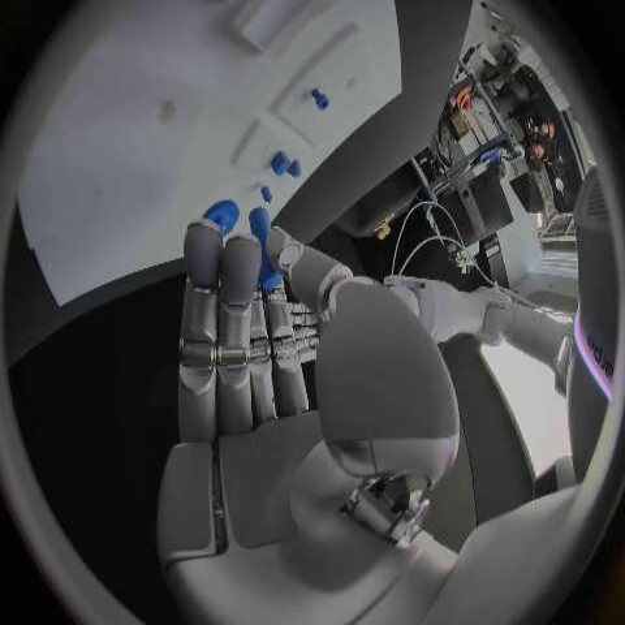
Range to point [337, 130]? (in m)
It's 0.21 meters away.
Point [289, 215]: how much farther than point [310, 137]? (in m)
About 0.22 meters further away.
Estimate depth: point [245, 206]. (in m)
Roughly 0.26 meters from the viewpoint.
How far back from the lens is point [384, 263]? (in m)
It's 2.85 meters away.
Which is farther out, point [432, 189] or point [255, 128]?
Point [432, 189] is deeper.
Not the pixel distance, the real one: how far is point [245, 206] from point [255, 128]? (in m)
approx 0.13 meters
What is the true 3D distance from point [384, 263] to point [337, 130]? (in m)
Close to 2.98 meters.
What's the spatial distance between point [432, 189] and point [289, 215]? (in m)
Looks like 1.08 meters.
